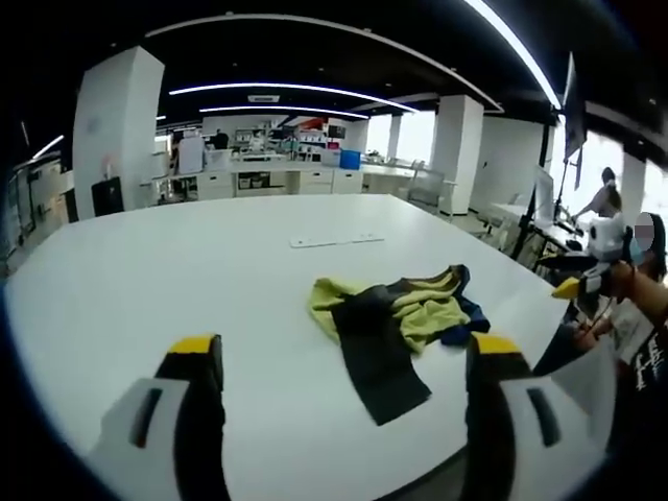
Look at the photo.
### Which sits in front relative to the camera, the point at (329, 238) or the point at (456, 311)?
[a] the point at (456, 311)
[b] the point at (329, 238)
[a] the point at (456, 311)

### What's the z-distance of the point at (209, 179) from the camera?
[a] 1994 mm
[b] 3882 mm
[c] 14706 mm
[d] 7556 mm
[a] 1994 mm

### What's the depth to the point at (253, 249)?
[a] 1082 mm
[b] 298 mm
[c] 568 mm
[c] 568 mm

### distance camera the point at (183, 237)
[a] 592 mm
[b] 270 mm
[a] 592 mm

### What depth does the camera see the point at (498, 362) at?
[a] 24 mm
[b] 66 mm
[c] 40 mm
[b] 66 mm

### depth of the point at (335, 76)
[a] 3604 mm
[b] 5663 mm
[c] 2294 mm
[d] 8899 mm
[a] 3604 mm

